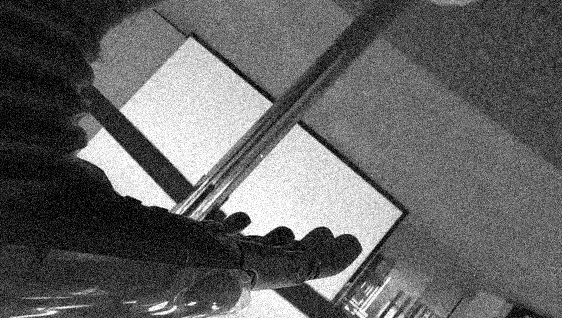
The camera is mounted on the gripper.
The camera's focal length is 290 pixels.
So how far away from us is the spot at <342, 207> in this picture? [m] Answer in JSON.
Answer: {"estimate_m": 2.17}
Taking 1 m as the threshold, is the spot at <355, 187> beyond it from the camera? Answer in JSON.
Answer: {"estimate": true}
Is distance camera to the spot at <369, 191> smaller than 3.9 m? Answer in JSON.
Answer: {"estimate": true}
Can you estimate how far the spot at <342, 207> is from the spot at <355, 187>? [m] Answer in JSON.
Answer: {"estimate_m": 0.18}
